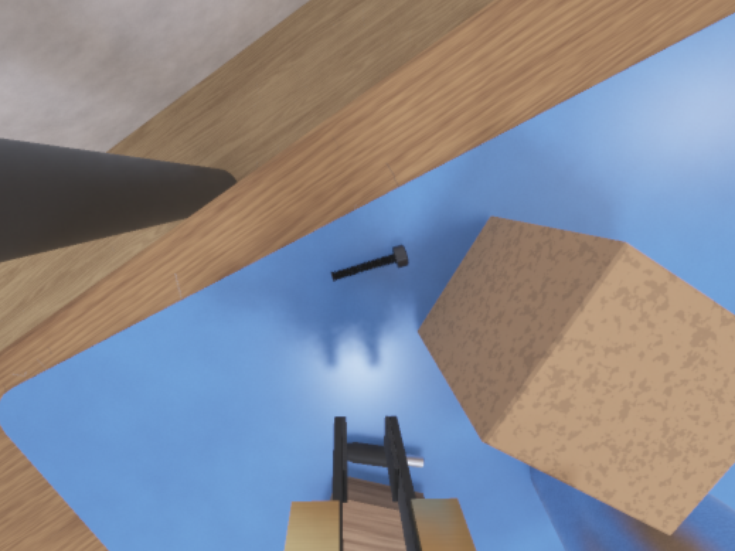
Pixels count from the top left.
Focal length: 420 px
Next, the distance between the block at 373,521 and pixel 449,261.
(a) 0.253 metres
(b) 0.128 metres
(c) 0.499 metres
b
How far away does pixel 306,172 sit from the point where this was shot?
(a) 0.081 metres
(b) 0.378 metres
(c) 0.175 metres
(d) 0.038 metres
c
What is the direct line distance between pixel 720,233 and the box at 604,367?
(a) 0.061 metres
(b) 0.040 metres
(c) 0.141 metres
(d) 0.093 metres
c
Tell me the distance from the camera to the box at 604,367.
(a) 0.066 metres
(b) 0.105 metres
b
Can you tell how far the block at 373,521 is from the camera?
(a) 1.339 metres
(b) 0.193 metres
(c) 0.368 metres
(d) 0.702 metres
b
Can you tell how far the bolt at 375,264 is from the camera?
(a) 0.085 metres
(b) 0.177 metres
b
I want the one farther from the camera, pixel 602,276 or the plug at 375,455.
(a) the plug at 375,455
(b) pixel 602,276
a
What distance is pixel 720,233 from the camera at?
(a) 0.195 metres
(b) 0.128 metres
a
